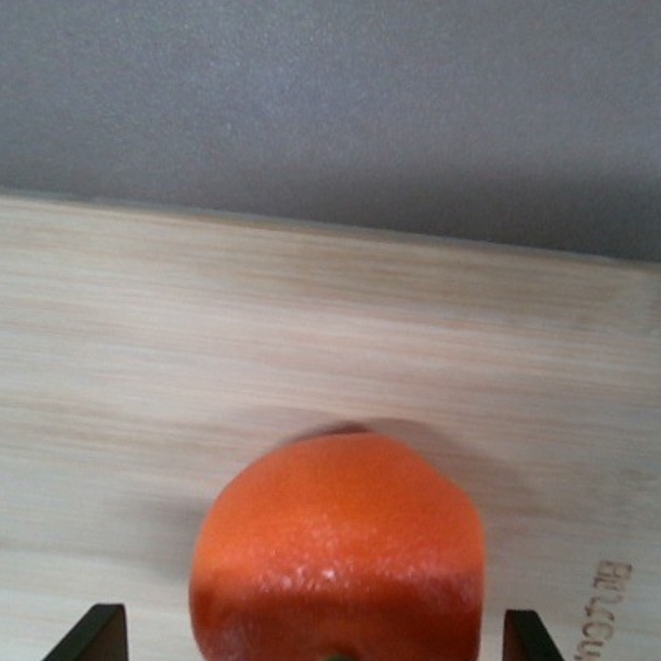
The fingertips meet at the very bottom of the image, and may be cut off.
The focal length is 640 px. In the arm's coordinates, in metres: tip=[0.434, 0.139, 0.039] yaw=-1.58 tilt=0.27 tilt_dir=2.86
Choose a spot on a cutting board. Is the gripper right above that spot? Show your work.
Cutting board: at (56, 371)
Spot straight below the gripper: (316, 644)
Error right in the picture ~ -0.074 m
Error up in the picture ~ 0.064 m
Picture right, in the arm's axes = (cos(yaw), sin(yaw)) = (cos(-1.58), sin(-1.58)) = (-0.009, -1.000)
Picture up, in the arm's axes = (-sin(yaw), cos(yaw)) = (1.000, -0.009)
Move = error right * picture right + error up * picture up = -0.074 * (-0.009, -1.000) + 0.064 * (1.000, -0.009) = (0.065, 0.073) m
New position = tip + move = (0.434, 0.139) + (0.065, 0.073) = (0.499, 0.212) m
Distance to move = sqrt(0.065**2 + 0.073**2) = 0.098 m
Lined up (within 0.02 m)? 0.098 >= 0.02, so no
